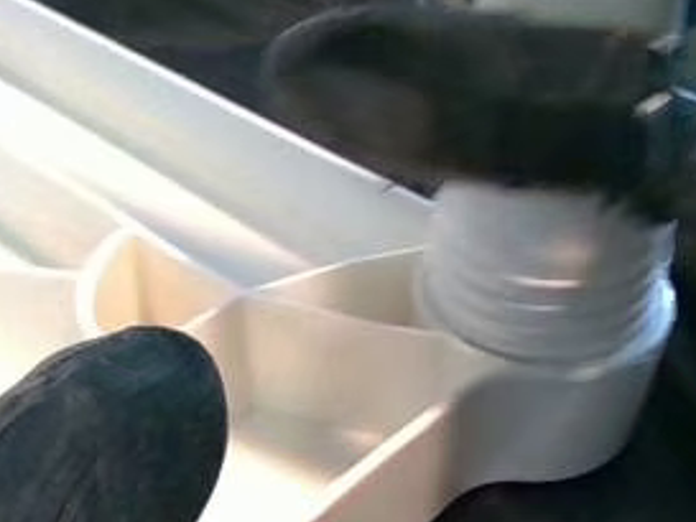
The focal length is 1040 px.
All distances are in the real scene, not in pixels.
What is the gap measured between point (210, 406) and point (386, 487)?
0.099 metres

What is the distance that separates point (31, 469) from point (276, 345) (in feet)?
0.479

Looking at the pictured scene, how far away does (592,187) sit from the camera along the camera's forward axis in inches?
6.63

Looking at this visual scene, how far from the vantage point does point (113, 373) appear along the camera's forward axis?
0.275 feet

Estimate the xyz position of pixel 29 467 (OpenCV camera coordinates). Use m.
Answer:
(-0.021, 0.014, 0.071)

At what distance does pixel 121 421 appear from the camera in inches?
3.17

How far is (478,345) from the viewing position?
202 mm

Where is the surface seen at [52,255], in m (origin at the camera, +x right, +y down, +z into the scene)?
(-0.071, -0.001, 0.261)

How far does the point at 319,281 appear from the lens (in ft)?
0.708

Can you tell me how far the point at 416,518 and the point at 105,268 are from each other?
0.087 m

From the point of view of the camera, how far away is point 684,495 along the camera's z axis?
0.214 metres

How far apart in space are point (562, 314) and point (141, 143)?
13.8cm

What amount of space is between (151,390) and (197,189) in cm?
19.2

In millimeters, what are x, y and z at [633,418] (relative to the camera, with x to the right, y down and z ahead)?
(62, 34, 221)

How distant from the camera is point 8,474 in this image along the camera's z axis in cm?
7.0

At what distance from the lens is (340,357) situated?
0.213m

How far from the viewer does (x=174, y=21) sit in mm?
387

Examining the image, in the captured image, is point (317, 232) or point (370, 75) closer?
point (370, 75)

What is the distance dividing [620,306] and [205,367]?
0.120 metres
